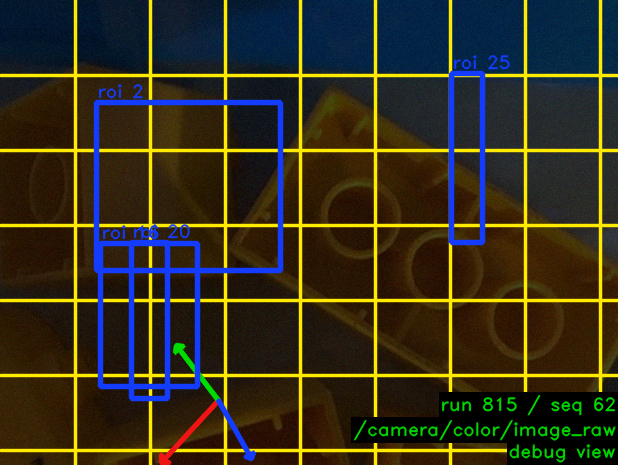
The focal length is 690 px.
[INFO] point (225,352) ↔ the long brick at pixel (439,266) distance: 43 millimeters
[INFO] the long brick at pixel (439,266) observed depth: 119 millimeters
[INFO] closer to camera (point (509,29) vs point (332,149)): point (509,29)
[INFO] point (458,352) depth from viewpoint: 117 millimeters
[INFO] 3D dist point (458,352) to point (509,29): 53 millimeters
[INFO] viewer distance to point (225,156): 121 millimeters
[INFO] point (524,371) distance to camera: 115 millimeters
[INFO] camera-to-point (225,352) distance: 130 millimeters
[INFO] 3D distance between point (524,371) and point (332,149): 49 millimeters
